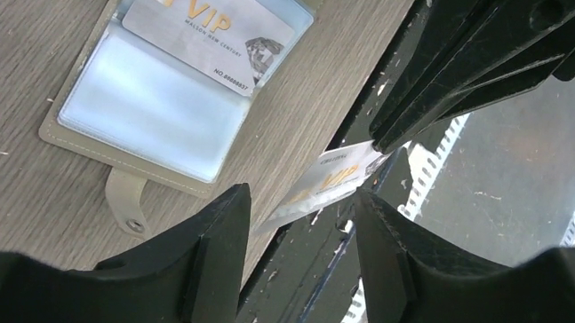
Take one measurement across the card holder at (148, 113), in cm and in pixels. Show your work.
True size ≈ 10.1 cm
Edge pixels: (104, 10), (255, 98)
Size in pixels = sqrt((255 - 104)^2 + (98 - 10)^2) = 175 px
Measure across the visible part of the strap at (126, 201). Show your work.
True size ≈ 3.8 cm
Edge pixels: (124, 171), (130, 234)
Size in pixels = sqrt((130 - 124)^2 + (234 - 171)^2) = 63 px
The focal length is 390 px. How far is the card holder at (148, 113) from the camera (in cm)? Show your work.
Depth = focal length * true size / size in pixels = 390 * 10.1 / 175 = 22.5 cm
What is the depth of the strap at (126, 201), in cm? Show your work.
Depth = focal length * true size / size in pixels = 390 * 3.8 / 63 = 23.5 cm
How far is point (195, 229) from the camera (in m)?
0.10
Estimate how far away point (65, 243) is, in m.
0.22
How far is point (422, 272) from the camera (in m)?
0.06
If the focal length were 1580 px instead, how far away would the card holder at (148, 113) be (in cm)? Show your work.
Depth = focal length * true size / size in pixels = 1580 * 10.1 / 175 = 91.2 cm
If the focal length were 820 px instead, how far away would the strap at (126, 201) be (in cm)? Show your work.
Depth = focal length * true size / size in pixels = 820 * 3.8 / 63 = 49.5 cm
